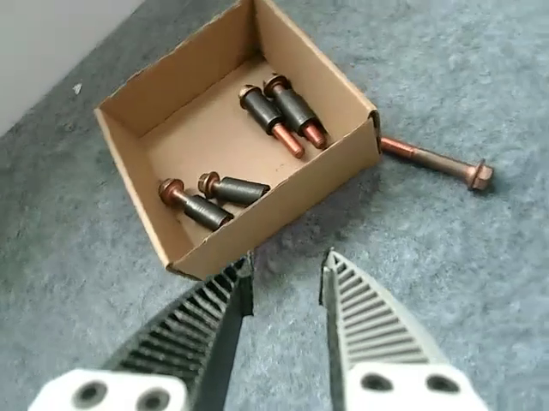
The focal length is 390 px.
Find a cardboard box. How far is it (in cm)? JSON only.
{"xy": [176, 123], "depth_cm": 33.6}
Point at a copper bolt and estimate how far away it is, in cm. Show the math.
Pixel: (477, 175)
Edge pixels: (398, 156), (491, 177)
Apparent size = √((491 - 398)² + (177 - 156)²) = 95 px
Real size ≈ 5.7 cm
Distance from the camera = focal length · real size / apparent size = 390 · 5.7 / 95 = 23.4 cm
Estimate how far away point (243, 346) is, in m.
0.250
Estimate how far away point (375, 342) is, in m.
0.094
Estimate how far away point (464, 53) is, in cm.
27.6
